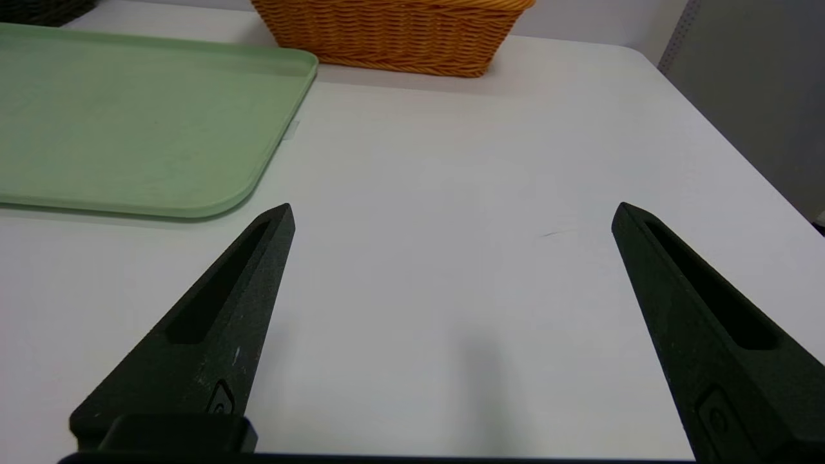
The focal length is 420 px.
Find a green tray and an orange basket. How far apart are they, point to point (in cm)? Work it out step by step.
Green tray: at (144, 118), depth ≈ 34.0 cm
Orange basket: at (416, 36), depth ≈ 41.4 cm
Gap in the image plane ≈ 24.5 cm
Depth gap = 41.4 - 34.0 = 7.4 cm
Straight-line distance = √(gap in the image plane² + depth gap²) = √(24.5² + 7.4²) = 25.6 cm
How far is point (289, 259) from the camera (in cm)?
24.3
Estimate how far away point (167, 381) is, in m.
0.064
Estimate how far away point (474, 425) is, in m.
0.181
